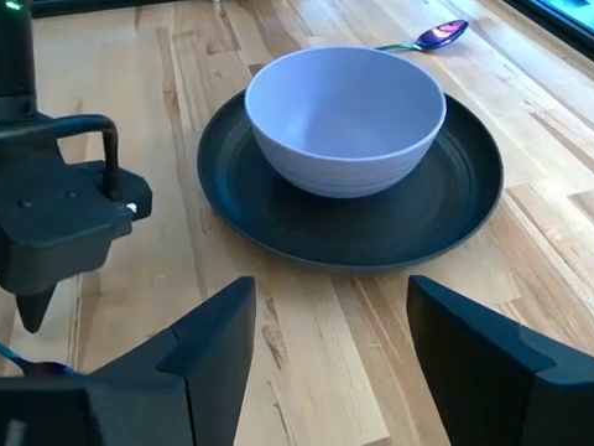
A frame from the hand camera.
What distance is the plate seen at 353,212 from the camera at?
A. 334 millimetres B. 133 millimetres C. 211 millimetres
A.
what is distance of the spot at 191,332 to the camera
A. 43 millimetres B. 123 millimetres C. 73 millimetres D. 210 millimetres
C.
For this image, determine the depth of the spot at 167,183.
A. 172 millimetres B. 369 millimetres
B.
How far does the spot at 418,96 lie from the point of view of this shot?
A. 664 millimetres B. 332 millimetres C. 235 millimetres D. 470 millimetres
B.
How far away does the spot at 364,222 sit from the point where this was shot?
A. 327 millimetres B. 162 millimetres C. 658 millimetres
A.
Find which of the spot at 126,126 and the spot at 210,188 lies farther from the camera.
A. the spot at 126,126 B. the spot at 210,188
A.
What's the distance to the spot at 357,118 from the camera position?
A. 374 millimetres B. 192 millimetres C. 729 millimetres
A.
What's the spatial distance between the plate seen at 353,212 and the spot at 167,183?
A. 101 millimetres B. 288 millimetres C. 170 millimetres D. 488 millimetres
C.
